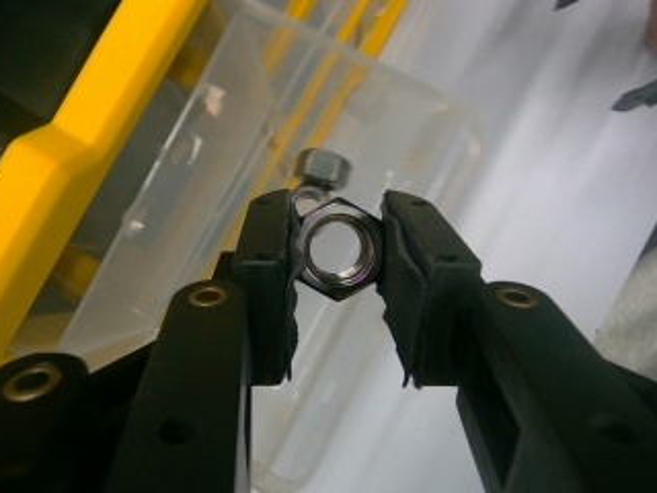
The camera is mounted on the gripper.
Point 198,126 appears at a camera distance of 136 millimetres.
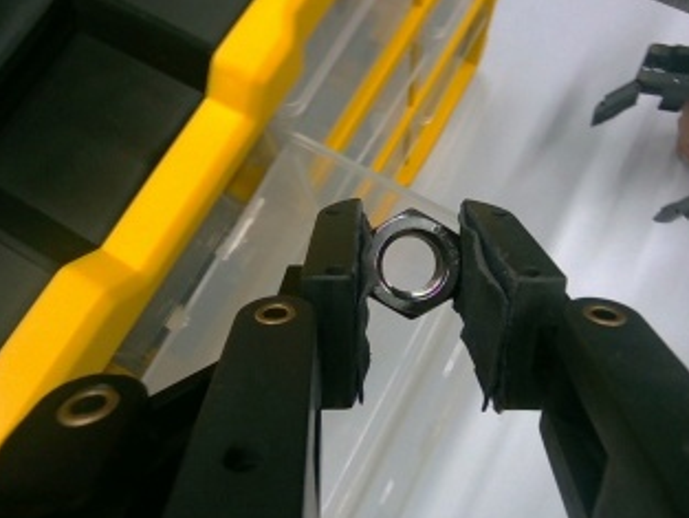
Point 602,65 appears at a camera distance of 462 millimetres.
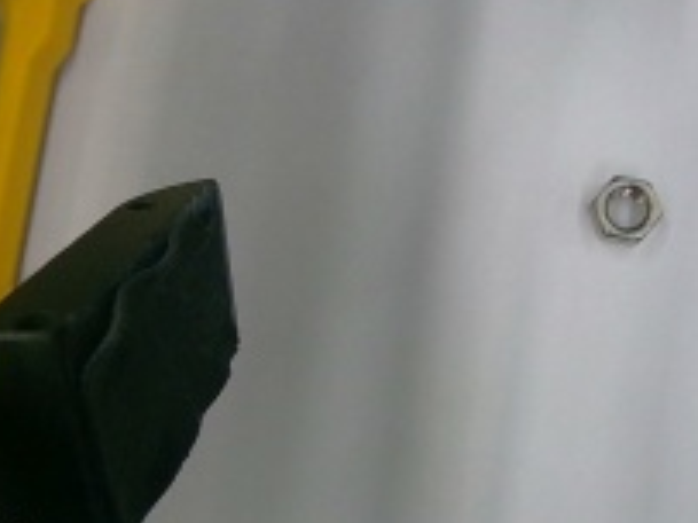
The small steel hex nut at pixel 630,208 appears at a camera distance of 246 millimetres.
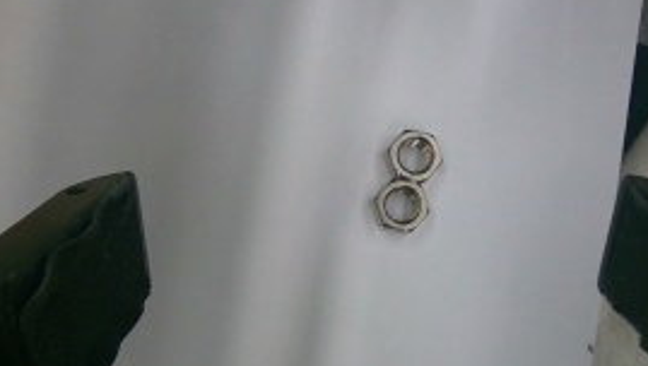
The nuts at pixel 401,225 appears at a camera distance of 217 millimetres.
